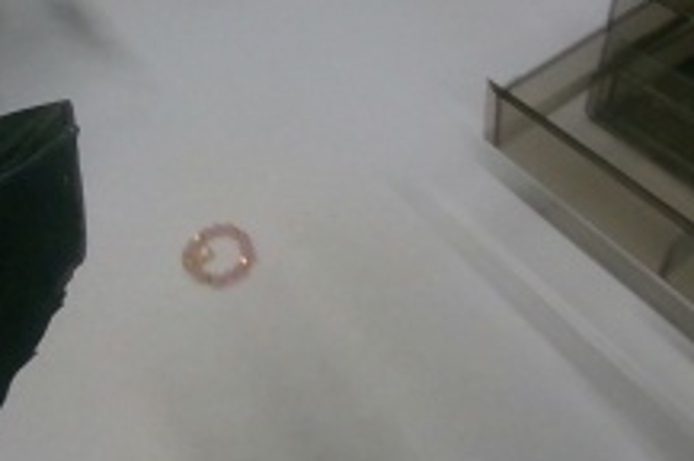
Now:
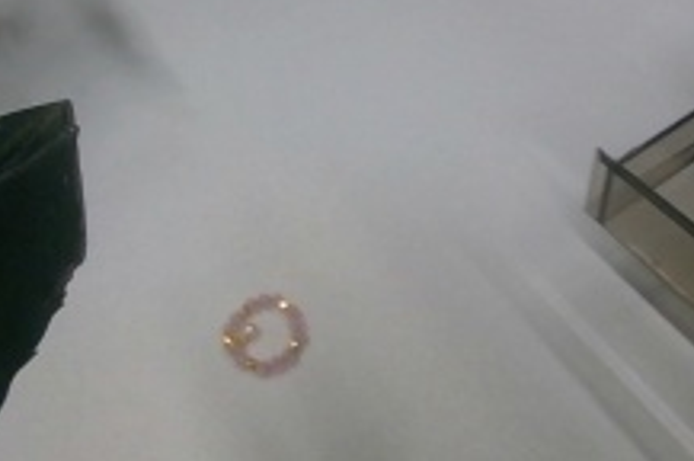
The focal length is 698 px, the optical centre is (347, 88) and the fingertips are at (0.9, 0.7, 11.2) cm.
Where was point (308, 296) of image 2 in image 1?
[255, 223]
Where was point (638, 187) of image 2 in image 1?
[529, 113]
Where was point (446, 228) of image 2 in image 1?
[372, 166]
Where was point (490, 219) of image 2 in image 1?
[409, 157]
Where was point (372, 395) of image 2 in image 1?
[311, 296]
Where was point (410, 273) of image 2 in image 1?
[343, 202]
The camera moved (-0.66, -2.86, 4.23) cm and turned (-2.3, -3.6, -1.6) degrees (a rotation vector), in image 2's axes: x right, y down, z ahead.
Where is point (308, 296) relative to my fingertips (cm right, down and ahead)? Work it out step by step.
Same point in image 1: (255, 223)
Lens distortion: small
Without the rotation = (255, 223) rotated by (2.3, 3.6, 1.6) degrees = (296, 191)
Shift in y = 191 - 296 = -105 px
Pixels from centre = 191 - 88 = 103 px
Depth = (focal length * move down - pixels from centre * move ahead) / shift = (698 * (-2.86) - 103 * 4.23) / (-105) = (-1996.28 - 435.69) / (-105) = -2431.97 / (-105) = 23.2 cm
Right of the camera = (x - centre x) * depth / focal length = (308 - 347) * 23.2 / 698 = -1.3 cm
Down from the camera = (y - centre y) * depth / focal length = (296 - 88) * 23.2 / 698 = 6.9 cm
Offset = (right, down, depth) - fingertips = (-1.3, 6.9, 23.2) - (0.9, 0.7, 11.2) = (-2.2, 6.2, 12.0) cm
Is that point where the fingertips would close? no
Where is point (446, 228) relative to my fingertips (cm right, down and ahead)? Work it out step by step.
Same point in image 1: (372, 166)
Lens distortion: small
Without the rotation = (372, 166) rotated by (2.3, 3.6, 1.6) degrees = (414, 139)
Shift in y = 139 - 228 = -89 px
Pixels from centre = 139 - 88 = 51 px
Depth = (focal length * move down - pixels from centre * move ahead) / shift = (698 * (-2.86) - 51 * 4.23) / (-89) = (-1996.28 - 215.73) / (-89) = -2212.01 / (-89) = 24.9 cm
Right of the camera = (x - centre x) * depth / focal length = (446 - 347) * 24.9 / 698 = 3.5 cm
Down from the camera = (y - centre y) * depth / focal length = (228 - 88) * 24.9 / 698 = 5.0 cm
Offset = (right, down, depth) - fingertips = (3.5, 5.0, 24.9) - (0.9, 0.7, 11.2) = (2.6, 4.3, 13.7) cm
Is that point where the fingertips would close? no
